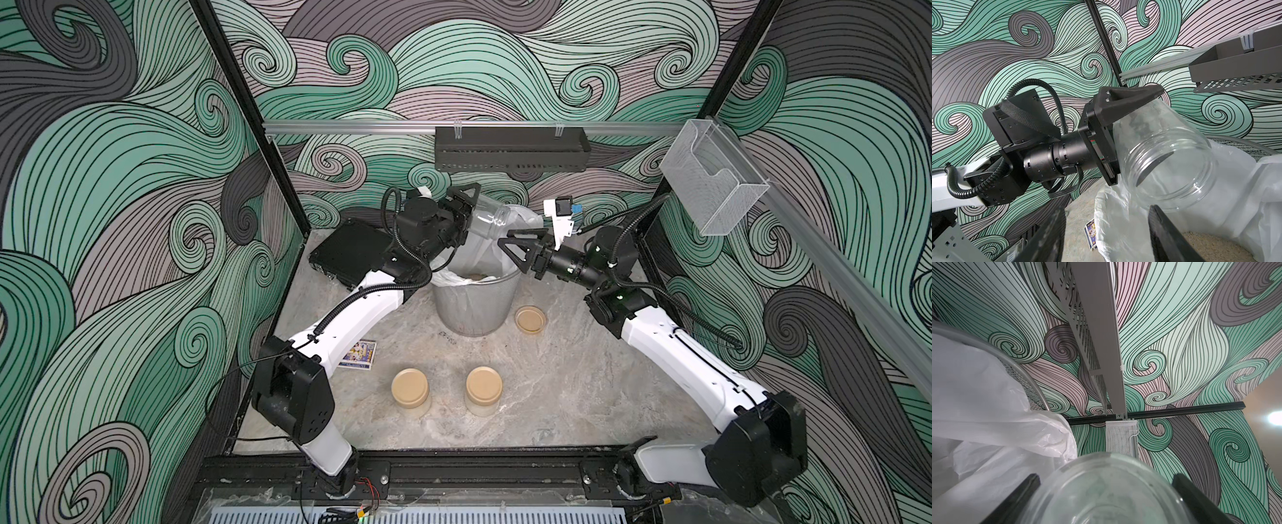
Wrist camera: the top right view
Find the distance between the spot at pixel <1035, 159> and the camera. ~0.199 meters
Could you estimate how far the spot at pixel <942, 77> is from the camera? ~0.507 meters
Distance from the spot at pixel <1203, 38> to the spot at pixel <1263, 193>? ~0.392 meters
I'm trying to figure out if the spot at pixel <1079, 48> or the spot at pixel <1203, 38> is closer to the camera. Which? the spot at pixel <1203, 38>
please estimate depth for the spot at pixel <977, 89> ~0.555 meters
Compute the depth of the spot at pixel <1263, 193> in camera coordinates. ~0.182 meters
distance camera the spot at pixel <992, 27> ~0.549 meters
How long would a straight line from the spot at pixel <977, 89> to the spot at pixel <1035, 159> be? ~0.565 meters
